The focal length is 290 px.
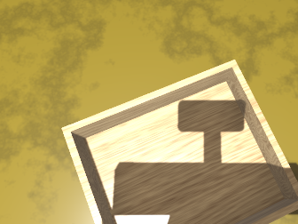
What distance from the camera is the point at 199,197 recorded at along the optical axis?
1.102 feet

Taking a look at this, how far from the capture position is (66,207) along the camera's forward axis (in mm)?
353

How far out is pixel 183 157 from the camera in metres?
0.351

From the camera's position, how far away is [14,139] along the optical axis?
382 millimetres

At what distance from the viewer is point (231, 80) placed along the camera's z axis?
0.351m

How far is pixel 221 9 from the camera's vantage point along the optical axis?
40.4 cm

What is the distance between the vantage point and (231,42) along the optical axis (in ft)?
1.277

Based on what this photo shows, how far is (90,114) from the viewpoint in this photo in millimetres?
381

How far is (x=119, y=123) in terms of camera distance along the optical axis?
14.48 inches
